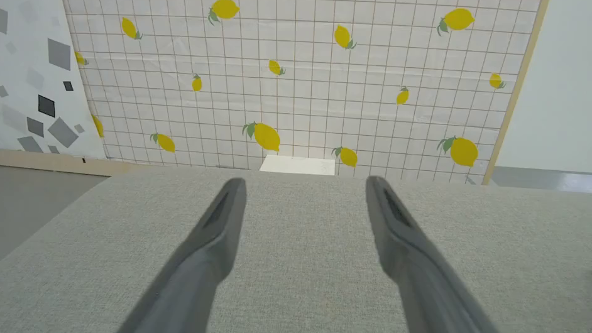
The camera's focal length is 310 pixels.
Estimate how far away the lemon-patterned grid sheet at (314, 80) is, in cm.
87.7
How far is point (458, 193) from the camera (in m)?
0.396
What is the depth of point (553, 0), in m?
0.816
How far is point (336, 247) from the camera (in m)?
0.292
